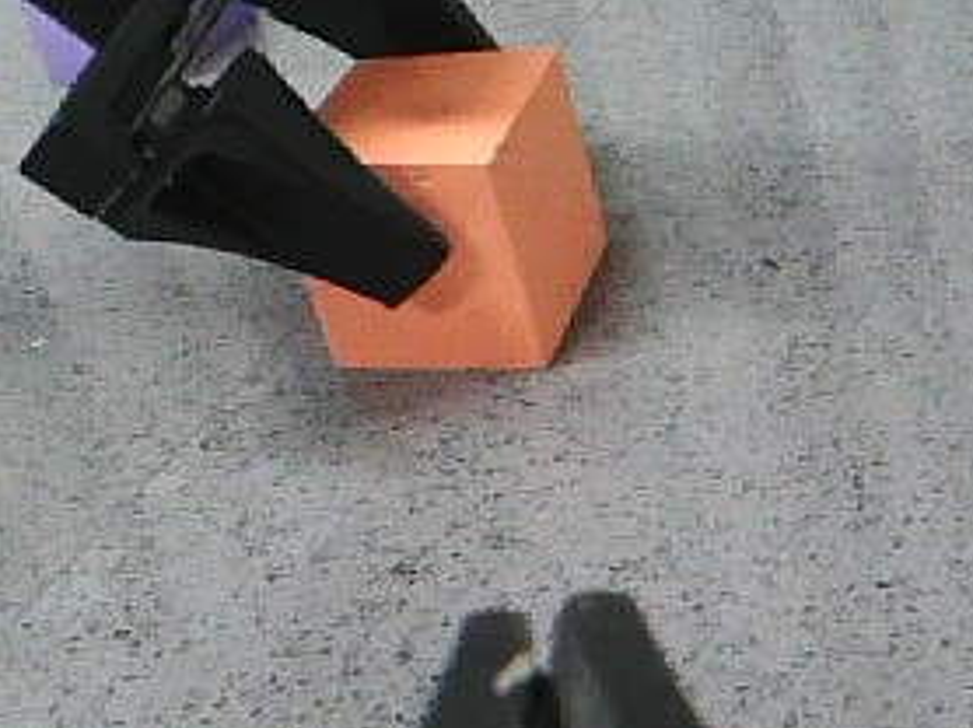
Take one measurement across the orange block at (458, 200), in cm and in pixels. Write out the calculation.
Actual size ≈ 8.1 cm
Endpoints: (458, 54), (458, 365)
Size in pixels = 365 - 54 = 311 px
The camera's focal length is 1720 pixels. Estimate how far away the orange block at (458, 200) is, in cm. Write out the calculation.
Depth = focal length · actual size / size in pixels = 1720 · 8.1 / 311 = 44.8 cm
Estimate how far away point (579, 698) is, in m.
0.10
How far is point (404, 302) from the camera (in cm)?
42.3
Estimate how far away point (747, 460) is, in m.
0.38
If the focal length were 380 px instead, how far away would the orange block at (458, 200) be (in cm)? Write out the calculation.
Depth = focal length · actual size / size in pixels = 380 · 8.1 / 311 = 9.9 cm
